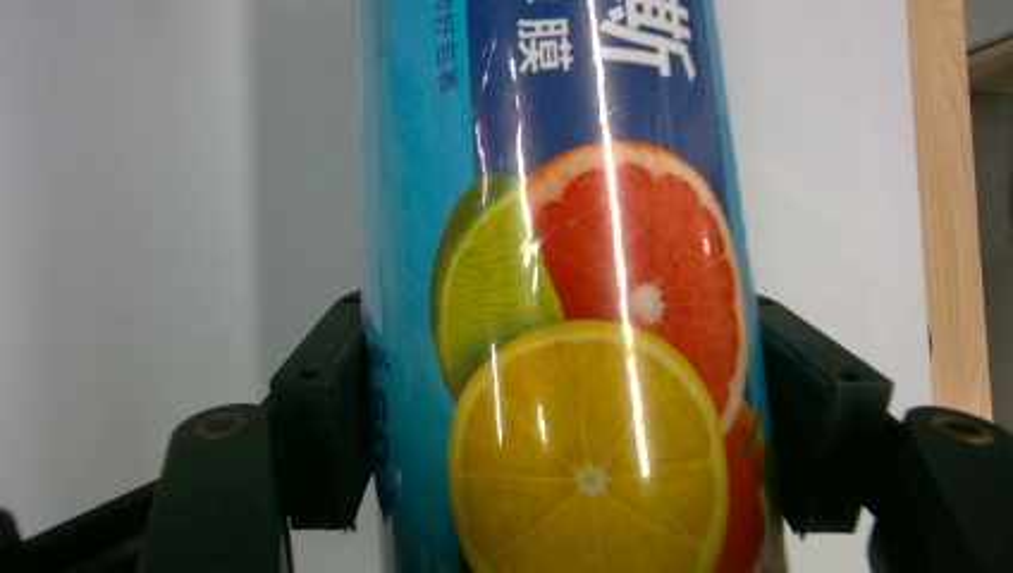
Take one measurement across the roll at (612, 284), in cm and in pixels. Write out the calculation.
Physical span ≈ 5.8 cm
Edge pixels: (364, 287), (748, 283)
Span in the image = √((748 - 364)² + (287 - 283)²) = 384 px
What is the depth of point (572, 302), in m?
0.065
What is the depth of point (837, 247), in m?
0.300
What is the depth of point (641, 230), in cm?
6.7
